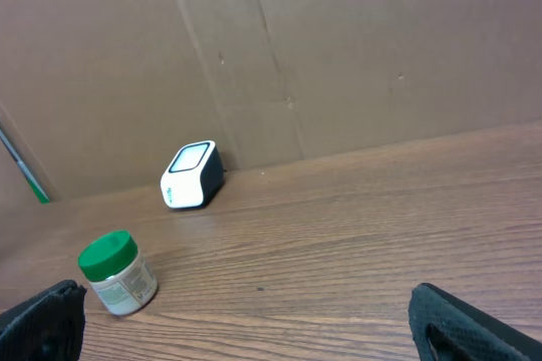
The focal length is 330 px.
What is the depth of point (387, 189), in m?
0.458
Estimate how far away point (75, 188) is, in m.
0.947
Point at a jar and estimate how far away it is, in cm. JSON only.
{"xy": [111, 264], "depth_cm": 36.6}
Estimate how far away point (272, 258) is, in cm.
40.6
